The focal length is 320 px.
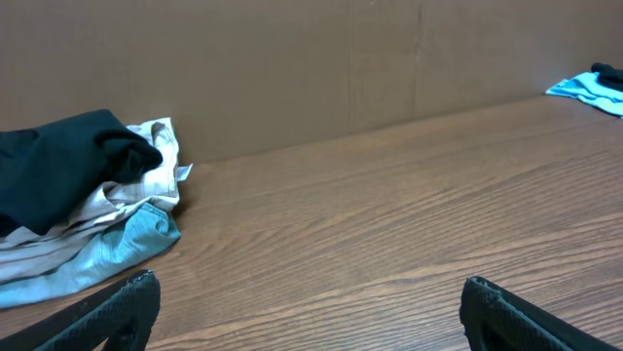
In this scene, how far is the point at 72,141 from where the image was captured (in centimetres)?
32.5

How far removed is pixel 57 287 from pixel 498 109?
2.613 ft

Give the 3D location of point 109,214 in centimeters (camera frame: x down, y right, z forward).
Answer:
(4.2, -21.9, 33.8)

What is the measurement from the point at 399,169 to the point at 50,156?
17.35 inches

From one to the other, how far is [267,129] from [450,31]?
1.296 feet

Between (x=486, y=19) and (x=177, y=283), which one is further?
(x=486, y=19)

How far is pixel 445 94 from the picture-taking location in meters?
0.663

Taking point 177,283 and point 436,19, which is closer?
point 177,283

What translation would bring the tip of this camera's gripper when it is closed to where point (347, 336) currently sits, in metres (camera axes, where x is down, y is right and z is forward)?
(0.101, 0.030, 0.170)

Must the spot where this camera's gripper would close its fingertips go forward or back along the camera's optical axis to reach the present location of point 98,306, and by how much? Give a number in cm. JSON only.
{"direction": "back", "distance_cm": 2.5}

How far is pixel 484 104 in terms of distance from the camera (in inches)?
27.62

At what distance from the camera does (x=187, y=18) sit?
47.5 cm

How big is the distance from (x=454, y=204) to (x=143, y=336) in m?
0.394

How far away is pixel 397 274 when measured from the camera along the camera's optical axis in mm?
316

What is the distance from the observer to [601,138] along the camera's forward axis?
510 millimetres

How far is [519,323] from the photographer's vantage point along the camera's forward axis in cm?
7.0

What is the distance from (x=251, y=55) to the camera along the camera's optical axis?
0.525 metres

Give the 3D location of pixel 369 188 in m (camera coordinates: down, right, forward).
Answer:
(0.018, 0.083, 0.463)

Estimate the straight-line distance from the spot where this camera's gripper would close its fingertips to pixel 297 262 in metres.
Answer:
0.260

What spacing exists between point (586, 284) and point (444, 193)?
0.583 ft

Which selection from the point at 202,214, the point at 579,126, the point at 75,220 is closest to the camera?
the point at 75,220

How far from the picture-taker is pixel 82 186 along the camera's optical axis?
1.031 ft

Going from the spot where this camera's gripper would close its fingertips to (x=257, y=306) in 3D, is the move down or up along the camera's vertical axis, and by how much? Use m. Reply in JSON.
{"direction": "down", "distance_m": 0.091}

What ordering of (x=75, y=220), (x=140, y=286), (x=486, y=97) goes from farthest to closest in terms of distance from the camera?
(x=486, y=97) > (x=75, y=220) > (x=140, y=286)

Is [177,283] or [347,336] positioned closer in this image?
[347,336]

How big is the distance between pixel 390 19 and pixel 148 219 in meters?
0.502

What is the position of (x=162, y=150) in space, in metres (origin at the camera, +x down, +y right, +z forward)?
(-0.037, -0.217, 0.454)
